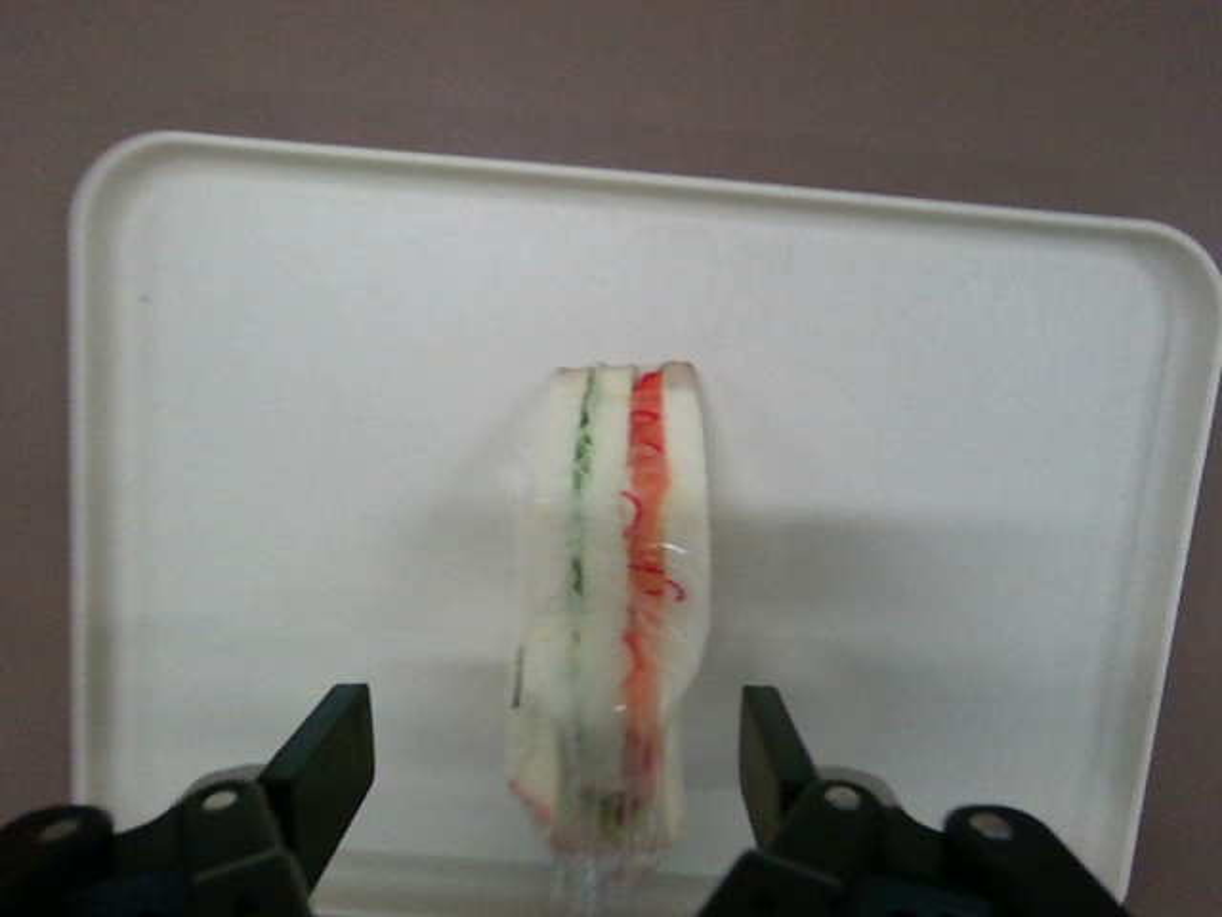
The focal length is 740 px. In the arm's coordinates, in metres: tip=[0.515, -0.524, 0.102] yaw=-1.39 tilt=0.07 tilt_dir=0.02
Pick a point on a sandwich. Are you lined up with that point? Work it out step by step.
Sandwich: pixel (608, 614)
Going straight down, the gripper lands at: (568, 656)
Gap right in the picture ≈ 0.010 m
Gap up in the picture ≈ 0.010 m
Picture right, in the arm's axes = (cos(yaw), sin(yaw)) = (cos(-1.39), sin(-1.39)) = (0.180, -0.984)
Picture up, in the arm's axes = (-sin(yaw), cos(yaw)) = (0.984, 0.180)
Move = gap right * picture right + gap up * picture up = 0.010 * (0.180, -0.984) + 0.010 * (0.984, 0.180) = (0.012, -0.008) m
Goal = tip + move = (0.515, -0.524) + (0.012, -0.008) = (0.527, -0.532) m
Length of the move = sqrt(0.012^2 + (-0.008)^2) = 0.014 m
Lined up (within 0.02 m)? 0.014 < 0.02, so yes
